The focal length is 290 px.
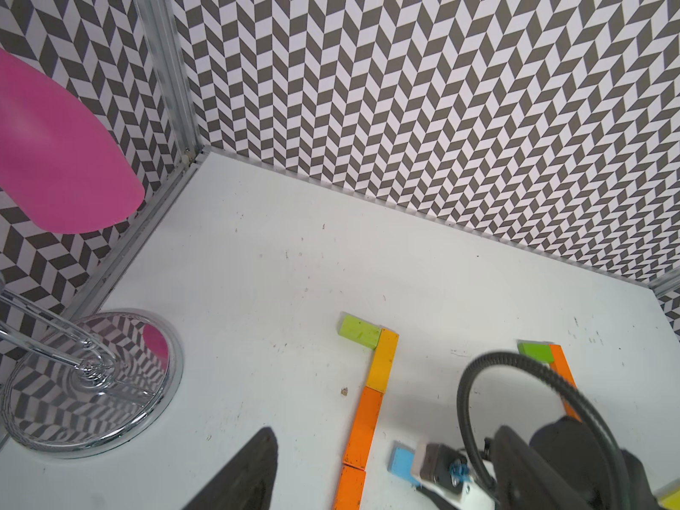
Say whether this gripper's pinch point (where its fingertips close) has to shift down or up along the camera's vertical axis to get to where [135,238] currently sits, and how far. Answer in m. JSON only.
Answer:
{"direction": "up", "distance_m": 0.077}

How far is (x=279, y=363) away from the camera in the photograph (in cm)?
39.8

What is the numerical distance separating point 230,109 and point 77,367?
1.480ft

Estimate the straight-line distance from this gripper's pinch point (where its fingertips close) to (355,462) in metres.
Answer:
0.302

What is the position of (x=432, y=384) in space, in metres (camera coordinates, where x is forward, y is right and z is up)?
(0.418, 0.144, -0.189)

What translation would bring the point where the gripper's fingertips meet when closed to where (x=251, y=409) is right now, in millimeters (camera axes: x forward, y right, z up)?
(268, -119, -126)

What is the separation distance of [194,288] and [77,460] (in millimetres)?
204

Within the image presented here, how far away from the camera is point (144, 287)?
42.9cm

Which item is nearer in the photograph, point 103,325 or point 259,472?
point 259,472

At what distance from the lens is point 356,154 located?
0.586 m

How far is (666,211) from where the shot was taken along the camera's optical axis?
0.531 m

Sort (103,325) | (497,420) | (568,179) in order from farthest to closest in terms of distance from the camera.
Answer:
(568,179) → (497,420) → (103,325)

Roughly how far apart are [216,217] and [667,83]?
758 mm

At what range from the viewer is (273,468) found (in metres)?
0.089

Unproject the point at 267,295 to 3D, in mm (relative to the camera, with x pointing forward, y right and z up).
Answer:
(455, -108, -62)

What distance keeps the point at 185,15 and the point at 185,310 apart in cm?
42.2

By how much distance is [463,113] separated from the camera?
0.492 meters

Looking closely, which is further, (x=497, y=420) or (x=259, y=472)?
(x=497, y=420)

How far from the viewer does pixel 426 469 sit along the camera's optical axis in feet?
0.787

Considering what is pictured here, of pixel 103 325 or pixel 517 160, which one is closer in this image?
pixel 103 325

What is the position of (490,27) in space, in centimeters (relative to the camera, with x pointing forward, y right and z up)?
(41.1, 22.1, 30.9)

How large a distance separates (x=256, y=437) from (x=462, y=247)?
1.954ft

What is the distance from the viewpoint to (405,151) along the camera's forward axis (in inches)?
22.04

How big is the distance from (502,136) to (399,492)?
1.827 ft

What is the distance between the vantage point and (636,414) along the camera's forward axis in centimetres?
44.7

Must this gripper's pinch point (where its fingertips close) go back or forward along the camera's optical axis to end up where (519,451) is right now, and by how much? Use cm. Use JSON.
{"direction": "back", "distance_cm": 2.1}

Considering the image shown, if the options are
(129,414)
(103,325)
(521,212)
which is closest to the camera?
(129,414)
